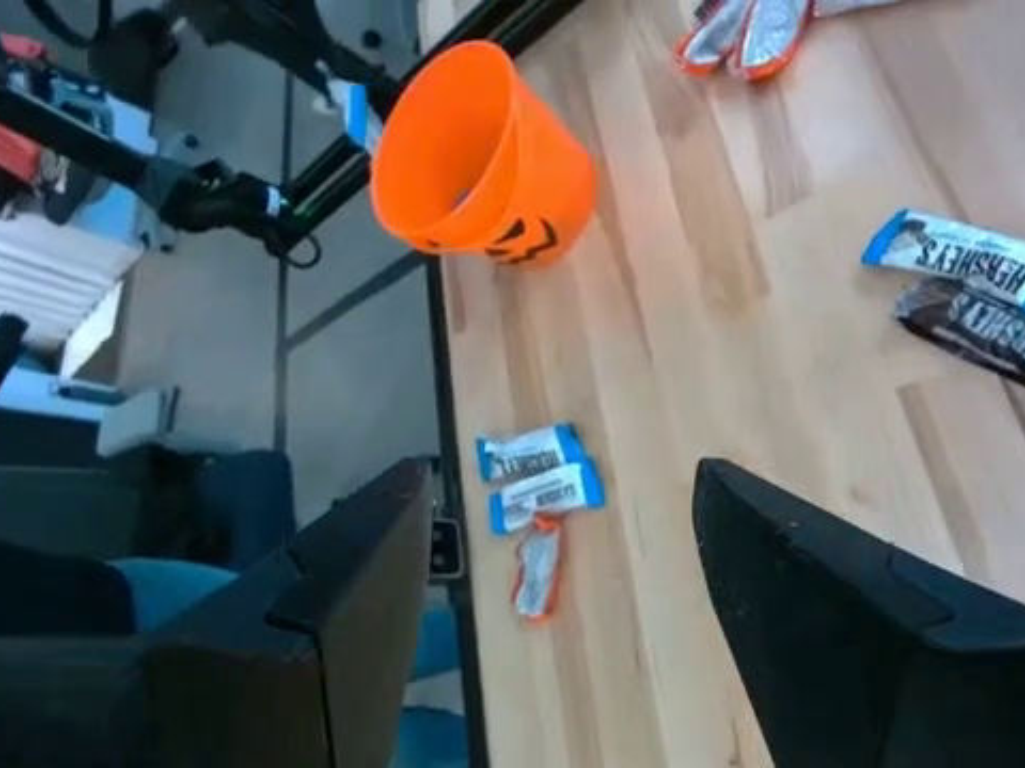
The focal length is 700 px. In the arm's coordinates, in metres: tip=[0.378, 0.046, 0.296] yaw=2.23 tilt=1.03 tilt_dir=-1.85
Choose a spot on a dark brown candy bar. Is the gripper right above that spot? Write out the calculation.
Dark brown candy bar: pixel (972, 323)
Going straight down, the gripper lands at: (1012, 613)
Offset right in the image ≈ 0.019 m (measured in the arm's xy plane; from this camera angle, the point appears left of the landing spot)
Offset up in the image ≈ 0.128 m
Image right, in the arm's axes = (cos(yaw), sin(yaw)) = (cos(2.23), sin(2.23)) = (-0.612, 0.790)
Image up, in the arm's axes = (-sin(yaw), cos(yaw)) = (-0.790, -0.612)
Move = offset right * image right + offset up * image up = 0.019 * (-0.612, 0.790) + 0.128 * (-0.790, -0.612) = (-0.113, -0.063) m
New position = tip + move = (0.378, 0.046) + (-0.113, -0.063) = (0.265, -0.017) m
Length of the move = sqrt((-0.113)^2 + (-0.063)^2) = 0.129 m
Lined up (within 0.02 m)? 0.129 >= 0.02, so no
